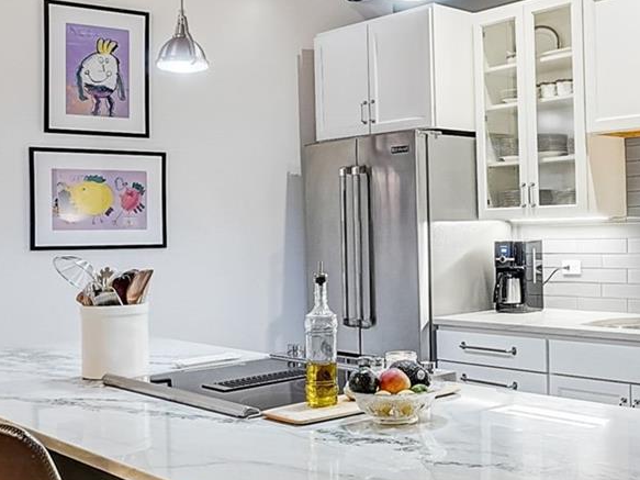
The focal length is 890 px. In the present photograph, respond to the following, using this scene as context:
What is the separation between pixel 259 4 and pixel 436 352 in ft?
7.41

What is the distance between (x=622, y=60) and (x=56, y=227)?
9.16 feet

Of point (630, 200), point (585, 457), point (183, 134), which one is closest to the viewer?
point (585, 457)

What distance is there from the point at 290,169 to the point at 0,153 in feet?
5.09

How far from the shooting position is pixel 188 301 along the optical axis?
4913mm

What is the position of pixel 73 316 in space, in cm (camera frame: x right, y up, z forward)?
(-115, -37, 456)

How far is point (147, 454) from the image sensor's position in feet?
6.17

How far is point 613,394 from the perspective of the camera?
11.4 feet

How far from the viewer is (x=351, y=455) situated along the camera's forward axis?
5.88ft

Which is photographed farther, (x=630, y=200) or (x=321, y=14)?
(x=321, y=14)

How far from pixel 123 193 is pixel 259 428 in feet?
9.29

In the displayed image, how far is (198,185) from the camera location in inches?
195

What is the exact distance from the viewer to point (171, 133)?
4.87 m

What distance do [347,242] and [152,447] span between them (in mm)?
2883

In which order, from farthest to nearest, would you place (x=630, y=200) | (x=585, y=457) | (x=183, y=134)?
1. (x=183, y=134)
2. (x=630, y=200)
3. (x=585, y=457)

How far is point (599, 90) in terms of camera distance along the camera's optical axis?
155 inches

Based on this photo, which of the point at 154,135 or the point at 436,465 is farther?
the point at 154,135

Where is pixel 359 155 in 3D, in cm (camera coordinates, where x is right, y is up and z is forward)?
(23, 44, 469)

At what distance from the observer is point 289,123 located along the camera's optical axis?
17.4ft

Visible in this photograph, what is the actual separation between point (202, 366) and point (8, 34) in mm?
2269

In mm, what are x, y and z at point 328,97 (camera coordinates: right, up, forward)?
(74, 818, 5138)

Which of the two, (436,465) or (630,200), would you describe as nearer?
(436,465)

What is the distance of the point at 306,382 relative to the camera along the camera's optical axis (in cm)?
235
